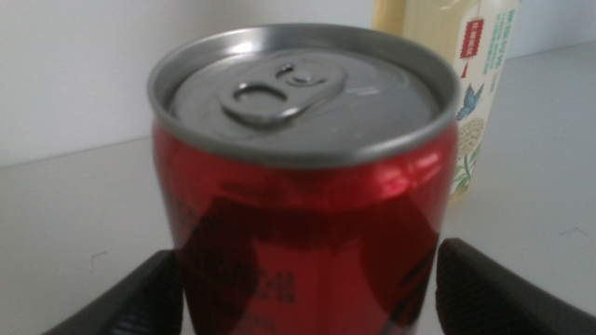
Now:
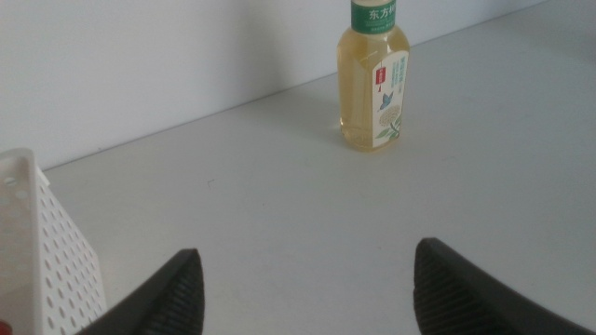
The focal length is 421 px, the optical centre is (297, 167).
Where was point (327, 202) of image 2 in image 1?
hidden
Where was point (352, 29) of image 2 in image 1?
out of view
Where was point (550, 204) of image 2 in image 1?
out of view
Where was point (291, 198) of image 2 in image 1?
hidden
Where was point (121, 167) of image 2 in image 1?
out of view
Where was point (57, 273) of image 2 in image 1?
out of view
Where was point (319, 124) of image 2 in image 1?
hidden
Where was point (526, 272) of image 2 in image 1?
out of view
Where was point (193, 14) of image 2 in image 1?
out of view
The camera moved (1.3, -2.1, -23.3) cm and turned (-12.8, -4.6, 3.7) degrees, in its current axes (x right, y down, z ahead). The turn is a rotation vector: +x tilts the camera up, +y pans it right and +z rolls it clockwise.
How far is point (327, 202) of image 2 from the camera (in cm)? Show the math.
Same point in image 1: hidden, so can't triangulate
Depth by eye ≈ 46.2 cm
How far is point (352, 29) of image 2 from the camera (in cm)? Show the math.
Same point in image 1: out of view, so can't triangulate
Depth by eye ≈ 40.0 cm
